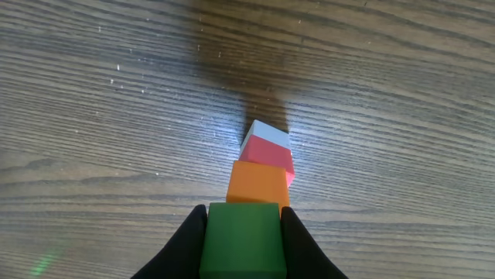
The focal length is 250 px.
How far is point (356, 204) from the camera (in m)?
0.195
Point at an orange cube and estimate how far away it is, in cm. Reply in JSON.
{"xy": [258, 181], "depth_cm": 11.2}
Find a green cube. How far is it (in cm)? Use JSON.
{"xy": [243, 248], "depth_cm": 8.0}
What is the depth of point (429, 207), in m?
0.192
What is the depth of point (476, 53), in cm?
14.3
